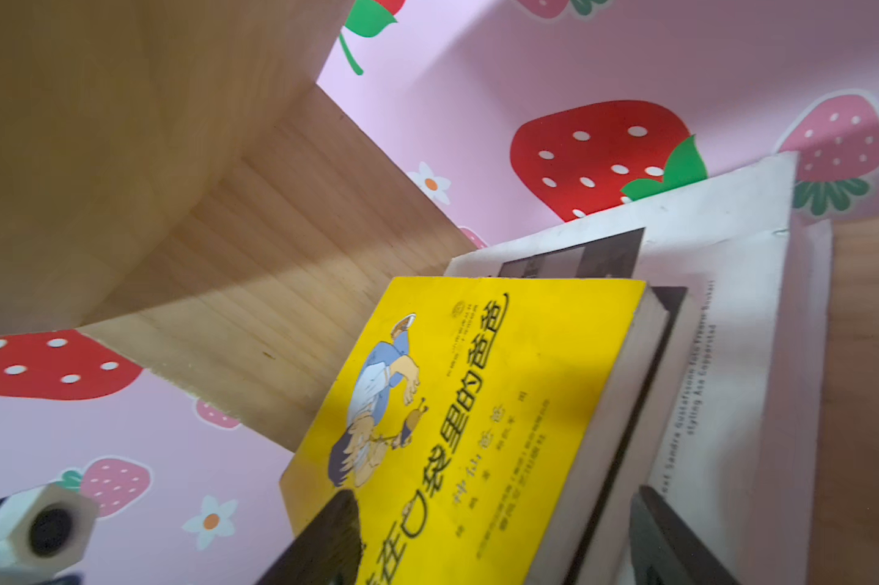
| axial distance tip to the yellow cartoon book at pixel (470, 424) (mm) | 57 |
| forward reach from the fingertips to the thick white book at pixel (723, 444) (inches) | 1.1 |
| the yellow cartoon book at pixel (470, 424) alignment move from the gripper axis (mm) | 8 to the left, 31 down |
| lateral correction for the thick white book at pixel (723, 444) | right |
